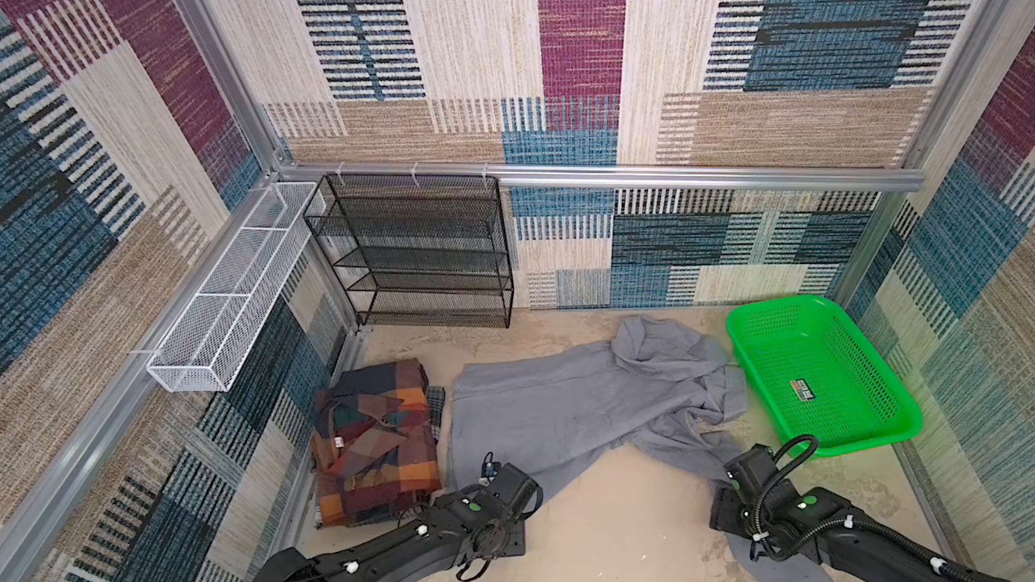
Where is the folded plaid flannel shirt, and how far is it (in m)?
(376, 427), 0.917 m
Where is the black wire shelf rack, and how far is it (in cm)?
(403, 251), 113.2 cm
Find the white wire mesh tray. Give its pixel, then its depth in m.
(210, 343), 0.720 m
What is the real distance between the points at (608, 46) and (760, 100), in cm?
28.6
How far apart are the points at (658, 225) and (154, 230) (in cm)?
86.4
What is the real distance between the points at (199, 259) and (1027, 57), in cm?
126.4
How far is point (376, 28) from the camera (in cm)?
78.3
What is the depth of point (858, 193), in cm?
104.7
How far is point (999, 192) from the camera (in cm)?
78.6
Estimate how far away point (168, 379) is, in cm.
66.6
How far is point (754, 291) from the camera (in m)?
1.249
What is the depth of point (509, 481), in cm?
70.4
